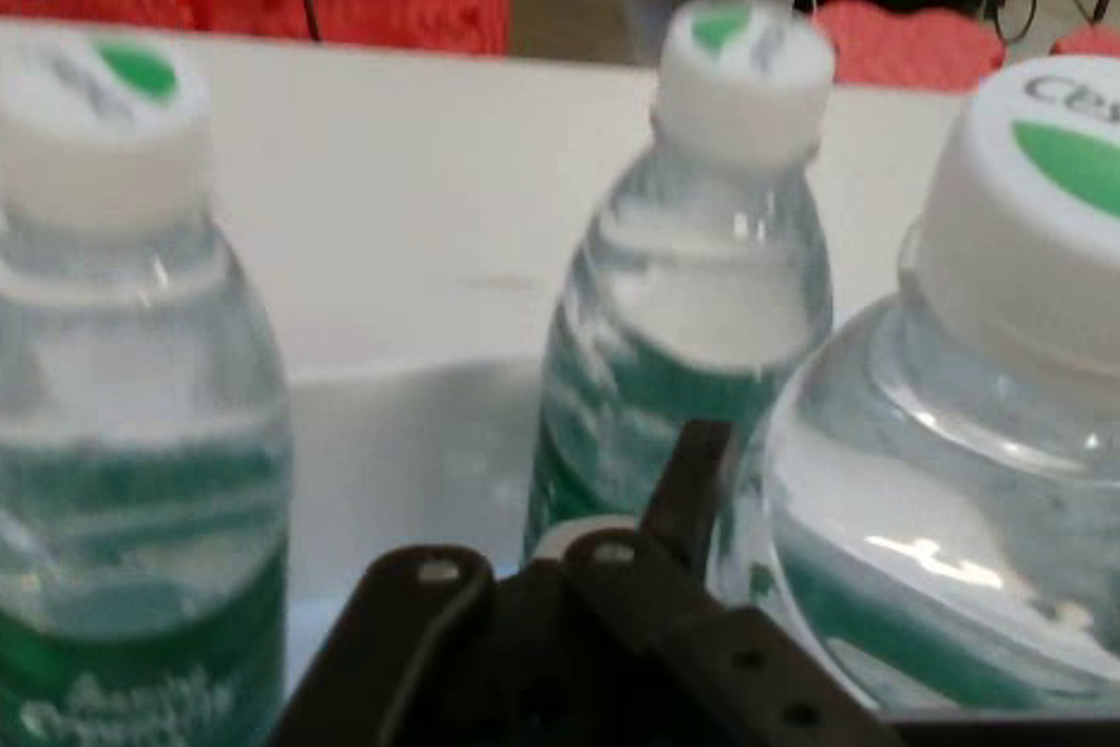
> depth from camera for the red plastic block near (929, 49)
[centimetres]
81.0 cm
